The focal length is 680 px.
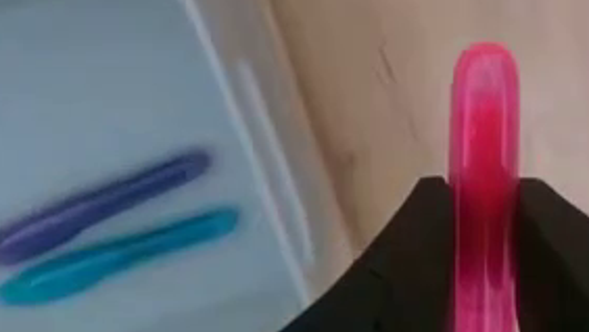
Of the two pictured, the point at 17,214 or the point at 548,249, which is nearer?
the point at 548,249

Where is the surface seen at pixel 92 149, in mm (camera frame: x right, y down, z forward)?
(-67, -7, 249)

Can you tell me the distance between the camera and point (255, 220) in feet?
0.819

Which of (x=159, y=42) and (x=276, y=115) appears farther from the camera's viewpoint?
(x=159, y=42)

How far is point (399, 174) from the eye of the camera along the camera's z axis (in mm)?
239

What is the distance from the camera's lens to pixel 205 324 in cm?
26.7

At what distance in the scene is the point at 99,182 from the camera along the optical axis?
0.830 feet

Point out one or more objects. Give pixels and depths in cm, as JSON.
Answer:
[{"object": "pink marker", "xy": [481, 218], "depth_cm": 9.7}, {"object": "grey bin", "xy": [253, 113], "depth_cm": 16.8}, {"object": "purple marker", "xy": [92, 203], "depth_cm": 25.4}]

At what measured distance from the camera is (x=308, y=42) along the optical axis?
0.747ft

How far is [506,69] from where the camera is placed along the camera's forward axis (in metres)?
0.092

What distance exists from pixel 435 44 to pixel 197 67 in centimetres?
8.0

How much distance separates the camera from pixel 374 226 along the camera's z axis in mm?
247

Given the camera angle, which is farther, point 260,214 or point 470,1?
point 260,214

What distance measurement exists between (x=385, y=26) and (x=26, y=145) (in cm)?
13.0

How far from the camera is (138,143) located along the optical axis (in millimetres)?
246

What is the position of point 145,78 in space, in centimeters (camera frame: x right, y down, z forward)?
(-4.9, -3.0, 23.7)

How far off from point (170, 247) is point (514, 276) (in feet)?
0.579

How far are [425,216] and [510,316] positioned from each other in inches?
1.12
